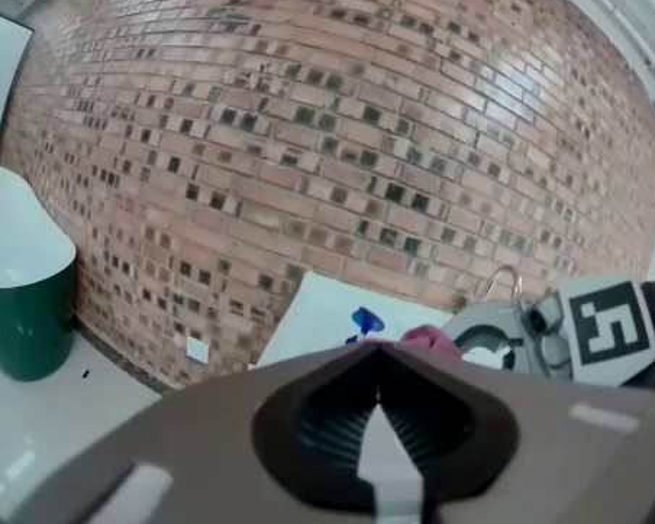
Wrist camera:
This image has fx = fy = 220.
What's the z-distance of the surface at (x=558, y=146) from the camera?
430 mm
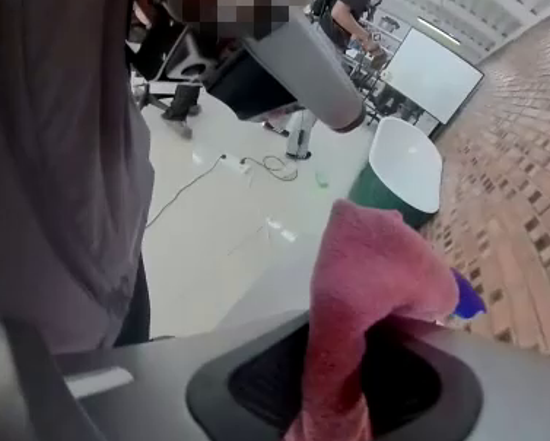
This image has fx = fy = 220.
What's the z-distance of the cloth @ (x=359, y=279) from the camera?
81 mm
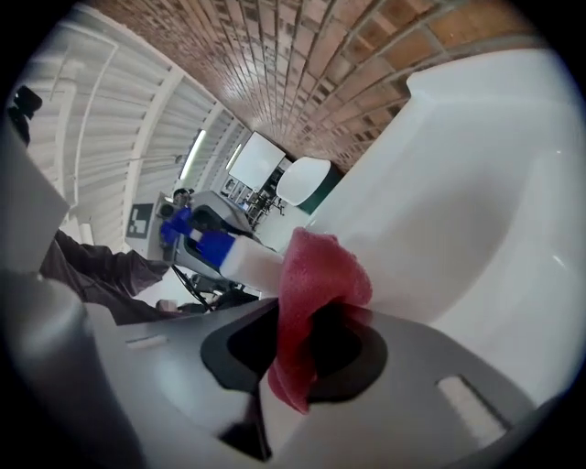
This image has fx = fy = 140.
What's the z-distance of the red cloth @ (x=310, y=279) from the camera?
82 mm
